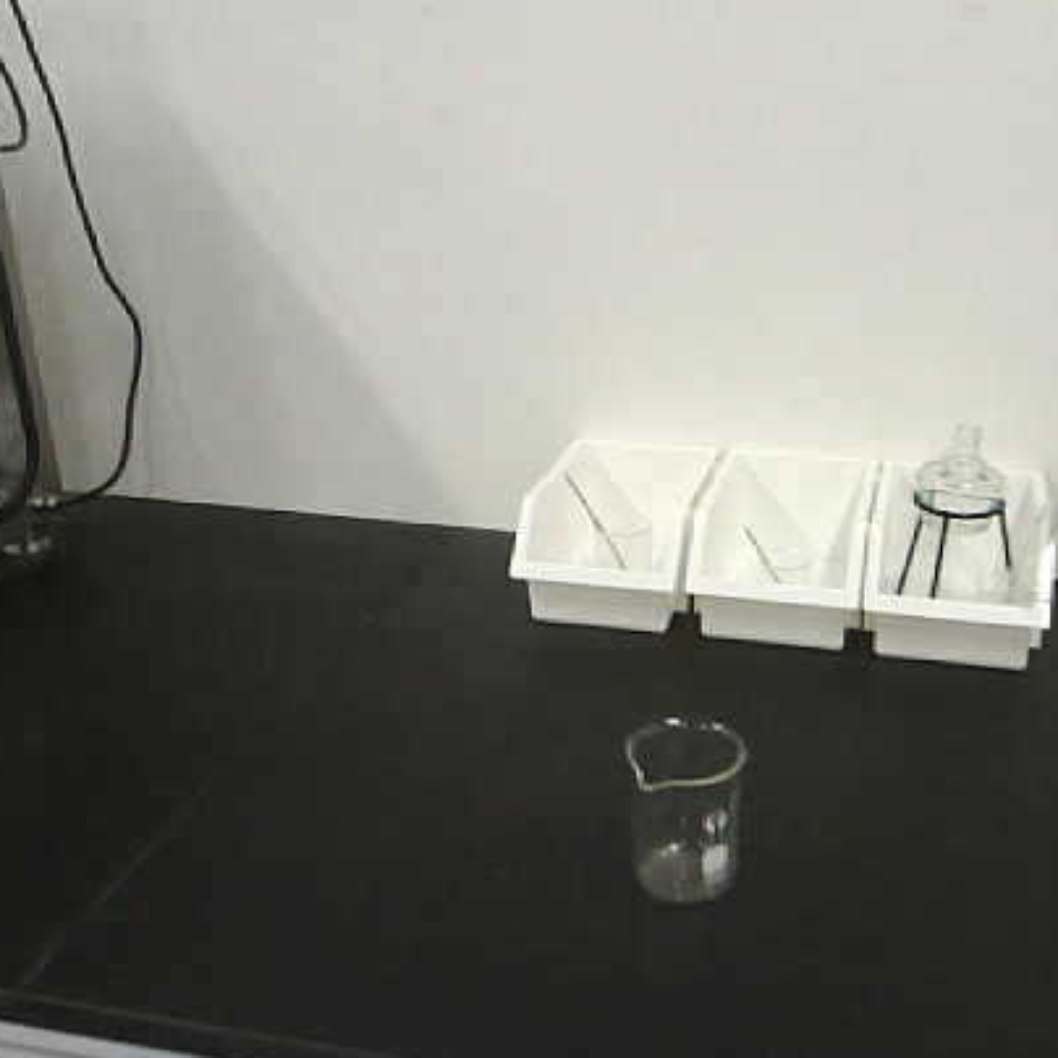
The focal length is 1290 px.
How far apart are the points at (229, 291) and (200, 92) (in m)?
0.20
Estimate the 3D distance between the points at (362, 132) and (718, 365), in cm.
42.1
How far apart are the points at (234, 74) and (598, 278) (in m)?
0.42
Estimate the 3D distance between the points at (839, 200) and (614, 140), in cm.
22.2
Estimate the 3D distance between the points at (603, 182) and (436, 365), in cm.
26.2
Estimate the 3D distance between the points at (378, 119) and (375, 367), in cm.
24.7
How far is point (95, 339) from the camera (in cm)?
144.7
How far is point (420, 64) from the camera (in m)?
1.24
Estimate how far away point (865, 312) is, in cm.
123.3
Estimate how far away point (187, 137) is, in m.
1.33
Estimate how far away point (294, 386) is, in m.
1.40
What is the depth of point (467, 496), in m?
1.40
